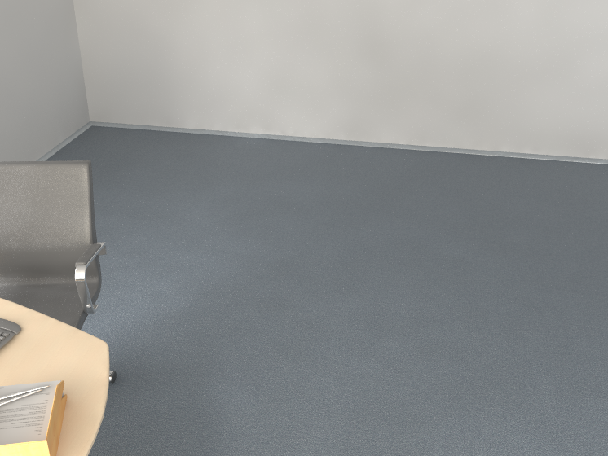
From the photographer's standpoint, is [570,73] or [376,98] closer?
[570,73]

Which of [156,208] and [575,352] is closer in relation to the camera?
[575,352]

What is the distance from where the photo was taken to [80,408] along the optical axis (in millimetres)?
2240

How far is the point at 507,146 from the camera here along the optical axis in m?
5.90

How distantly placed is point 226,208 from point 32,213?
2.03 m

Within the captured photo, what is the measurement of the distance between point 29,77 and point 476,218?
353cm

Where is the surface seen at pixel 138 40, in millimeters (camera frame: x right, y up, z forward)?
(-1414, 1602, 6106)

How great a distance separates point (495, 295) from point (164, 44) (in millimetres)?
3565

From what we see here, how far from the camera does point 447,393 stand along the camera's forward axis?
3395mm

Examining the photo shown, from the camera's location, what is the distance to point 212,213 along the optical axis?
5.01 metres

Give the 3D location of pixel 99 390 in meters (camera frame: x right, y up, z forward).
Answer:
(-0.66, -0.52, 2.31)

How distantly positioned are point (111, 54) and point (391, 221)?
2.99 meters

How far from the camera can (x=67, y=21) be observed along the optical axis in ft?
19.7

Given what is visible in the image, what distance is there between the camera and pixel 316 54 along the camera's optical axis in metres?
5.86

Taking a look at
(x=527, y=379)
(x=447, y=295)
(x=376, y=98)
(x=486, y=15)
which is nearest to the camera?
(x=527, y=379)

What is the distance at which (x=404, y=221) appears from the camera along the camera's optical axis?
4.91m

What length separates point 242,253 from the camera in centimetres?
452

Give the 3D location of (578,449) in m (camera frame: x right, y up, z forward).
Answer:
(1.16, -0.93, 3.10)

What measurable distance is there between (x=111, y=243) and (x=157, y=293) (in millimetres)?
711

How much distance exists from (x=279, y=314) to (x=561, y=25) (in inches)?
126

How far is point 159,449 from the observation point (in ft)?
10.1

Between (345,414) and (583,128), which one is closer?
(345,414)

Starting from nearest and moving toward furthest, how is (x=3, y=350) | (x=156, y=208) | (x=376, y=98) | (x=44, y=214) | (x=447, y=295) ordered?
(x=3, y=350) → (x=44, y=214) → (x=447, y=295) → (x=156, y=208) → (x=376, y=98)
